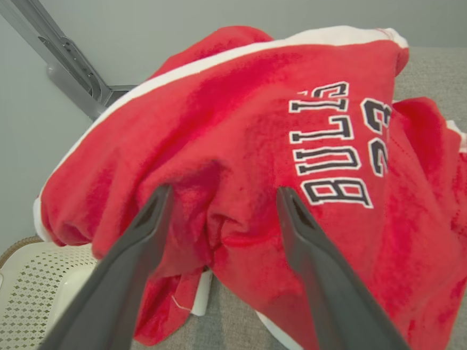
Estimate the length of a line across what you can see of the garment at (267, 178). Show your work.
Physical size ~ 13.3 cm
Endpoints: (256, 311), (279, 40)
Apparent size = sqrt((279 - 256)**2 + (311 - 40)**2) = 272 px
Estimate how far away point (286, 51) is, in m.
0.132
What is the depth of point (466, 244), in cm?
11.8
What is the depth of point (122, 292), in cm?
6.5
